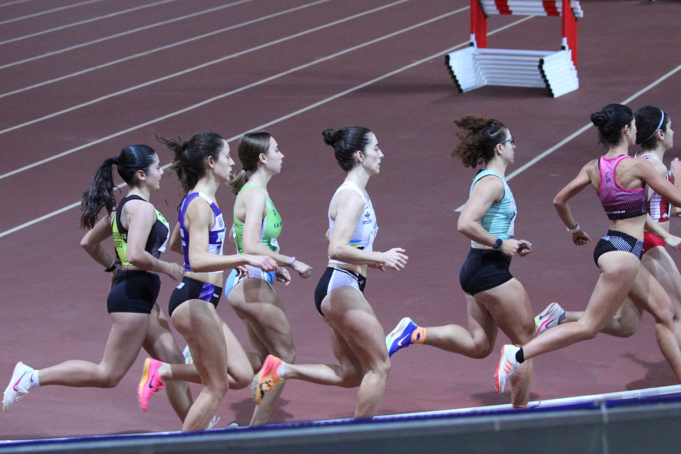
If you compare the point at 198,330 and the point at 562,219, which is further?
the point at 562,219

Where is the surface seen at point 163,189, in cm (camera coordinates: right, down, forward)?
(-234, -49, 2348)

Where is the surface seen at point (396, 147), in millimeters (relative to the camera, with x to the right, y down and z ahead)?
(812, -1158, 25797)

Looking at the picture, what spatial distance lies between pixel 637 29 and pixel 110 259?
99.4 ft

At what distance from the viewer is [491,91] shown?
32281 millimetres

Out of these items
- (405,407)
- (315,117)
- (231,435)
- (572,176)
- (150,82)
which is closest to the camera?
(231,435)

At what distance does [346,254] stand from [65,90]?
25786 mm

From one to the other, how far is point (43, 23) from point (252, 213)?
39.0 meters

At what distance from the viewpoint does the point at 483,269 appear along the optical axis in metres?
11.0

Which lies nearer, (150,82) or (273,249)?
(273,249)

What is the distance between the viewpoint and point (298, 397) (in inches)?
493

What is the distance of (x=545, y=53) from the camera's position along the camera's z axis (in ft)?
104

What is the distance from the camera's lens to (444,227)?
771 inches

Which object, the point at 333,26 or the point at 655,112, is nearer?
the point at 655,112

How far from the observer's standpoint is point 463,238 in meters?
18.9

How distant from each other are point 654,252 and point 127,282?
3531 millimetres

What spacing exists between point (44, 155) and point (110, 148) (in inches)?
39.6

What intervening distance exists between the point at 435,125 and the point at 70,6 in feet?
89.2

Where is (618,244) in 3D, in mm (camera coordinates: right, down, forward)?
(1723, 109, 11016)

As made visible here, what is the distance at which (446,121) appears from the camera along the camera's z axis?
28.3 m

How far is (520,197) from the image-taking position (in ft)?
69.9

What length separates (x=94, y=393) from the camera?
12.8 meters

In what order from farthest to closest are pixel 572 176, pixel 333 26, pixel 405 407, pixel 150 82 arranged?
pixel 333 26, pixel 150 82, pixel 572 176, pixel 405 407
